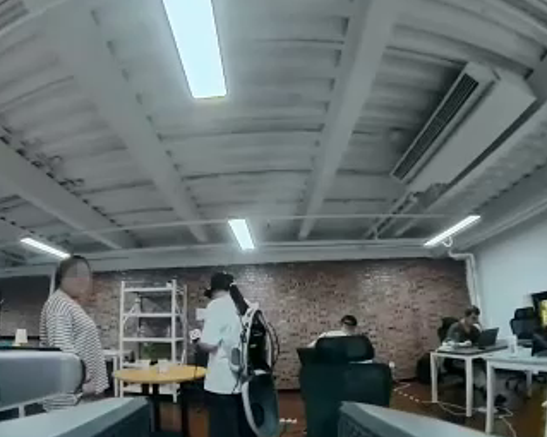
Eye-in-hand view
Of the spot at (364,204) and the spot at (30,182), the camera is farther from the spot at (364,204).
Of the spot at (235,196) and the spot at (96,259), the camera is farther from the spot at (96,259).
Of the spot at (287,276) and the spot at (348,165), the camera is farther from the spot at (287,276).
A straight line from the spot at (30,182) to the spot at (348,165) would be 11.7 feet long.
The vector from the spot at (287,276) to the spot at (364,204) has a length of 5.8 feet.
